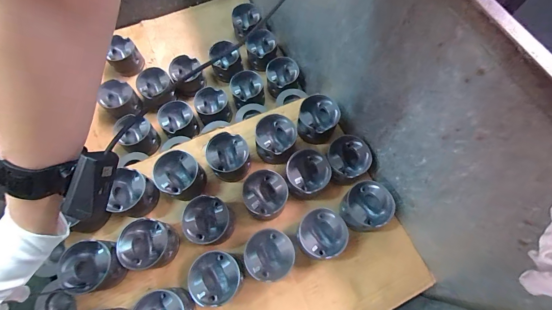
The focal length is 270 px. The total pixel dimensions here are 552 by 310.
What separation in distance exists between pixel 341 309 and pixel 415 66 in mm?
431

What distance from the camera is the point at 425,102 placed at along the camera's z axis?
372 millimetres

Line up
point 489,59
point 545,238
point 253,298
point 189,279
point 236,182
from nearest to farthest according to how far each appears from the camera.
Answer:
point 545,238 → point 489,59 → point 189,279 → point 253,298 → point 236,182

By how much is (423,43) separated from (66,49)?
1.234ft

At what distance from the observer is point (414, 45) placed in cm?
35.0

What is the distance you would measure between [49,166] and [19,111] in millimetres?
61

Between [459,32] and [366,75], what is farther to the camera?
[366,75]

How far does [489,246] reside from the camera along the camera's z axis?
1.185 ft

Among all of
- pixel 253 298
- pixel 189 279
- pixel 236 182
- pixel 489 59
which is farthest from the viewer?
pixel 236 182

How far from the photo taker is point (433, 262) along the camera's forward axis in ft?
1.602

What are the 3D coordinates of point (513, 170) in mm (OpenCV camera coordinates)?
(260, 17, 292)

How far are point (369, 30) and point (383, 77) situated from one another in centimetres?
7.6

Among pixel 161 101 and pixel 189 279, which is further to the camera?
pixel 161 101

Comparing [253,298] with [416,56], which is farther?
[253,298]

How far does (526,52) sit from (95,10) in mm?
367

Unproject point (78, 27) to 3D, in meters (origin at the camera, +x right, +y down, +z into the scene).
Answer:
(-0.148, -0.096, 0.199)

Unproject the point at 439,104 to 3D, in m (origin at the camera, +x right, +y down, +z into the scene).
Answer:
(0.216, -0.067, 0.352)

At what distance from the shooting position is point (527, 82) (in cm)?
25.0

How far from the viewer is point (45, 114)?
0.221 meters

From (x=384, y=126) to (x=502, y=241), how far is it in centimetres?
23.5

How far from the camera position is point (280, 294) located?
1.684ft

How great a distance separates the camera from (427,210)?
1.509 ft

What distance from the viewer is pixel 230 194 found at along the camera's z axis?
22.66 inches
